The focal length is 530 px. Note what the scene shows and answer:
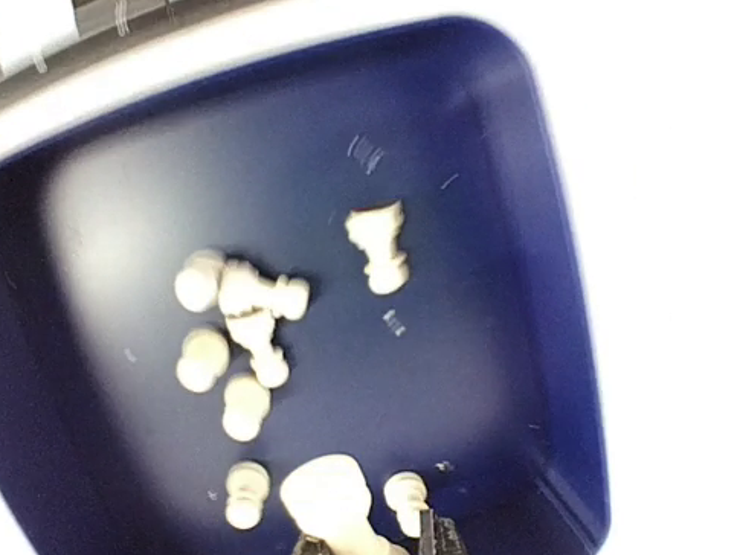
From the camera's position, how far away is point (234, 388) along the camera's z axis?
17.9 centimetres

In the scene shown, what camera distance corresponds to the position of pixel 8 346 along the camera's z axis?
0.153 m

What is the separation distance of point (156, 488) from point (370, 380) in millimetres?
98

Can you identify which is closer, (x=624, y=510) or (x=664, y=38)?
(x=664, y=38)

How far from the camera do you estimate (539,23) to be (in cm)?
17.9

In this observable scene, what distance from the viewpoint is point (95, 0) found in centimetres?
14.3

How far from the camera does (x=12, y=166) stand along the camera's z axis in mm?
150

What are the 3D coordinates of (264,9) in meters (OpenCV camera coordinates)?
(-0.036, -0.092, 0.162)

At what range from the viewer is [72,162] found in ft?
0.534

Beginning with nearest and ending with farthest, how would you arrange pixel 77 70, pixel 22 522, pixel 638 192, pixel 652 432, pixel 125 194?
pixel 22 522 → pixel 77 70 → pixel 125 194 → pixel 638 192 → pixel 652 432

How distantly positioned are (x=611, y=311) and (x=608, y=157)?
64mm

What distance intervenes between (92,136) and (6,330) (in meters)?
0.075

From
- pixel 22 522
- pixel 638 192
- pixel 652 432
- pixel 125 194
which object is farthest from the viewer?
pixel 652 432

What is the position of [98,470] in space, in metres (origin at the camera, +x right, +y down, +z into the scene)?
(-0.110, 0.077, 0.182)

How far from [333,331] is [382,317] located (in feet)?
0.060

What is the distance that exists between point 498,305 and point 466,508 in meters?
0.089

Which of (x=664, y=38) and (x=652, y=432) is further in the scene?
(x=652, y=432)

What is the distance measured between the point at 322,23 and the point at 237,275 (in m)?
0.092

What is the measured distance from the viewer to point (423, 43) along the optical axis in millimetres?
161

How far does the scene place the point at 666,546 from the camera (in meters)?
0.236

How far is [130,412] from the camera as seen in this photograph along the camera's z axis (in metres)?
0.182

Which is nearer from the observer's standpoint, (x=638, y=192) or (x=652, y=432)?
(x=638, y=192)

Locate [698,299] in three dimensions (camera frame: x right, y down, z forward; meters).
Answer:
(0.151, 0.010, 0.209)
